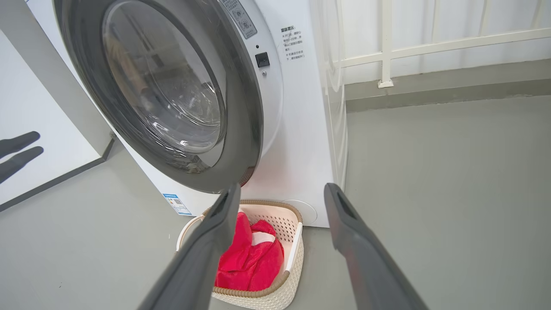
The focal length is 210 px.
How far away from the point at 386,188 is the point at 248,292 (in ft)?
1.691

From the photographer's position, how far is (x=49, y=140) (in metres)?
1.386

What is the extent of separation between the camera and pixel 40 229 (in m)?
1.050

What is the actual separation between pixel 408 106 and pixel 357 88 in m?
0.294

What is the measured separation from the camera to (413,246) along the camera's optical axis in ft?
1.626

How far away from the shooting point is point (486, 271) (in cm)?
41.0

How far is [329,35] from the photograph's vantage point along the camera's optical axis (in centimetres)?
43.4

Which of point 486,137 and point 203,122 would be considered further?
point 486,137

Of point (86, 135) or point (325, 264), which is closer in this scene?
point (325, 264)

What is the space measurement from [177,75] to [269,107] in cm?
22.6

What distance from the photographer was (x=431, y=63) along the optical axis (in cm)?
110.3

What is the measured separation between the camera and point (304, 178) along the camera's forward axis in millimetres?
494

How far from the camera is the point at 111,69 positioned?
18.34 inches

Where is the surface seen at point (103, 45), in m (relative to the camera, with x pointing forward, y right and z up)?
(0.429, -0.356, 0.229)

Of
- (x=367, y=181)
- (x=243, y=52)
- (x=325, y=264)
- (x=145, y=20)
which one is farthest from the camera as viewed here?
(x=367, y=181)

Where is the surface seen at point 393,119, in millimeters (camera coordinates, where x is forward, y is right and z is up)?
(994, 565, 169)

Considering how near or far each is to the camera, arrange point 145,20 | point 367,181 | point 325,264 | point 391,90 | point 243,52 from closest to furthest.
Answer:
point 243,52
point 145,20
point 325,264
point 367,181
point 391,90

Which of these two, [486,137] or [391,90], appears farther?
[391,90]

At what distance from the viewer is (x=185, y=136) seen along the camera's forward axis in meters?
0.537

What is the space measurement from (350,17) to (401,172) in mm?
824

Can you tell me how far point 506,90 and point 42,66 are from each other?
2.529 metres

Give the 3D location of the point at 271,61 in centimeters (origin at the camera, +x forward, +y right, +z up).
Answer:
(37.6, -0.5, 16.6)

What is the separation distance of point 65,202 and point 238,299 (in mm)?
1443
